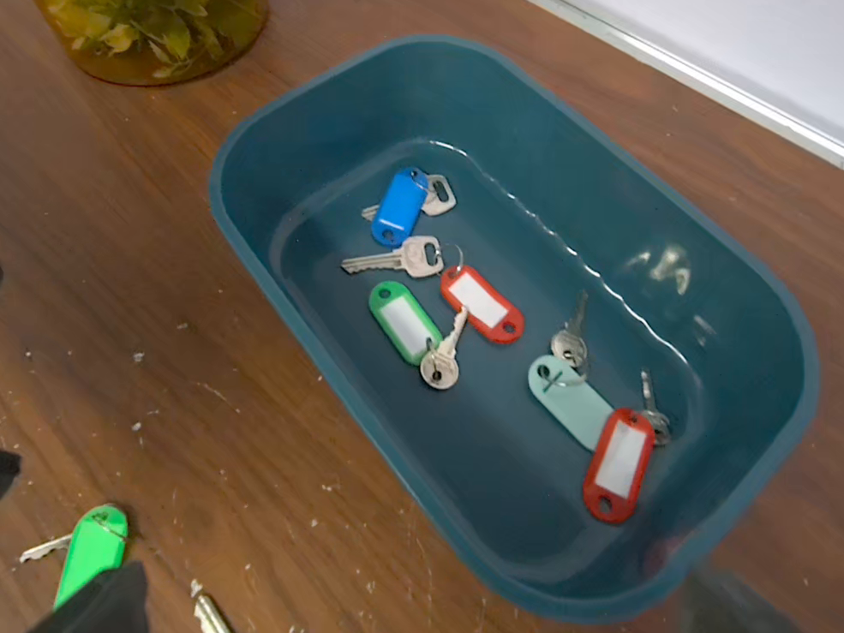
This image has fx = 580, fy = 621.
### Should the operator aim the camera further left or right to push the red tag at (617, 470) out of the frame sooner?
Left.

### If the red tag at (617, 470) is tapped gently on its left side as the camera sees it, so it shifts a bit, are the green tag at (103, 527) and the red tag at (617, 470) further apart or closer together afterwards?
Further apart.

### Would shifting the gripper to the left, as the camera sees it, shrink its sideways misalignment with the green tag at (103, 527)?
Yes.

